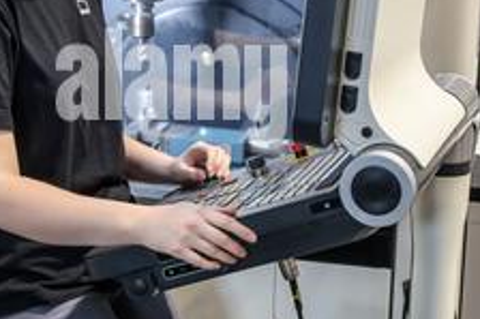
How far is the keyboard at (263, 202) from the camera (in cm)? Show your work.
Edge pixels: (87, 262), (340, 196)
Actual size ≈ 31.3 cm
Size in pixels = √((340 - 87)² + (262 - 196)²) = 261 px
Focal length ≈ 1120 px
Depth = focal length × actual size / size in pixels = 1120 × 31.3 / 261 = 134.3 cm
